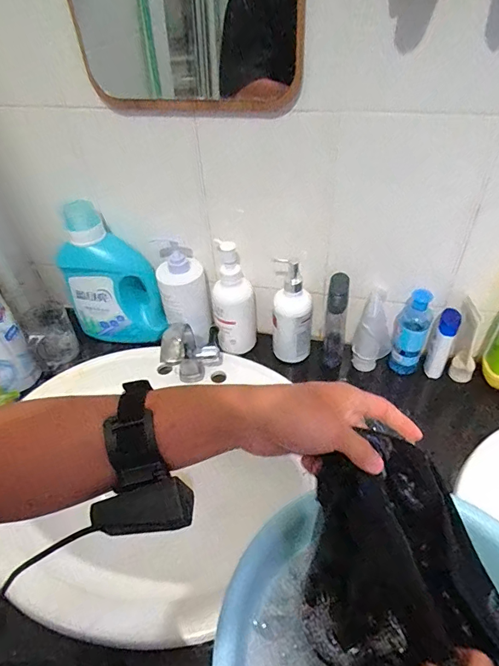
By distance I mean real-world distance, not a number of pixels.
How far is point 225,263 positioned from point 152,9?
0.813 meters

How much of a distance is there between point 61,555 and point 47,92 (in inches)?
26.07

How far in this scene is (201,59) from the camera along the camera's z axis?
191.1cm

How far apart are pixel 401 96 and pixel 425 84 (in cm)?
2.9

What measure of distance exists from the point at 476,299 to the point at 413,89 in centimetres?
33.5

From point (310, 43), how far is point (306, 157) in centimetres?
14.2

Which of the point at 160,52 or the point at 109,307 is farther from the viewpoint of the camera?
the point at 160,52

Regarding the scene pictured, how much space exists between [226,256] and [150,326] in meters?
0.232

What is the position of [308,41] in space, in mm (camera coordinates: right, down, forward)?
(69, -336, 492)

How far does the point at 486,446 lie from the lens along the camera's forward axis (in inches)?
24.83

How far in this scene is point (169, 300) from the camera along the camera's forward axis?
0.733 metres

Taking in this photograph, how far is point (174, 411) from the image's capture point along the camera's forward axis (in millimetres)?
314

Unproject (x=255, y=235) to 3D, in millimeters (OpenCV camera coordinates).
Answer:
(9, -160, 701)

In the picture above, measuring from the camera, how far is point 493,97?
1.638ft

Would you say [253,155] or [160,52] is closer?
[253,155]

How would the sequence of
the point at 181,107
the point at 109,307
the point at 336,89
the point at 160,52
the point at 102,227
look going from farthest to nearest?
the point at 160,52
the point at 109,307
the point at 102,227
the point at 181,107
the point at 336,89

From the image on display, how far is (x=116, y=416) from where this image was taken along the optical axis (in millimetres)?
316

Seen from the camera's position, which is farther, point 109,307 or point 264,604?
point 109,307

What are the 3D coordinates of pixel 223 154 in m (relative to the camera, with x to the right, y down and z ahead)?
(-0.038, -0.261, 0.623)

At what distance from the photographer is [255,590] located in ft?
1.457

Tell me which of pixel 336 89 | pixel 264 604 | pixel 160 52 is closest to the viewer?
pixel 264 604

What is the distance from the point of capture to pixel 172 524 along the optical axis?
0.987 feet

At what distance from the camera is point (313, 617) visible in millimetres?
455
